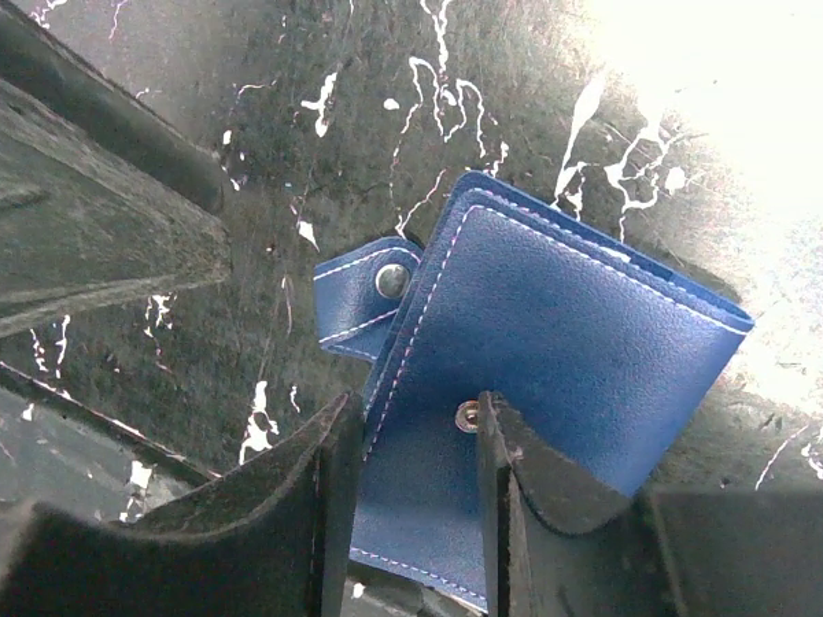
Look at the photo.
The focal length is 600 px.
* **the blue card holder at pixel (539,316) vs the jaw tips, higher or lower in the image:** Higher
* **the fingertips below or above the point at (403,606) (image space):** Above
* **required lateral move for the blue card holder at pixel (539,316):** Right
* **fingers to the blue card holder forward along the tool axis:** 0.010 meters
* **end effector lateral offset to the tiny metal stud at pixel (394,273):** Left 0.006 meters
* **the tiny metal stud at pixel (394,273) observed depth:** 0.158 meters
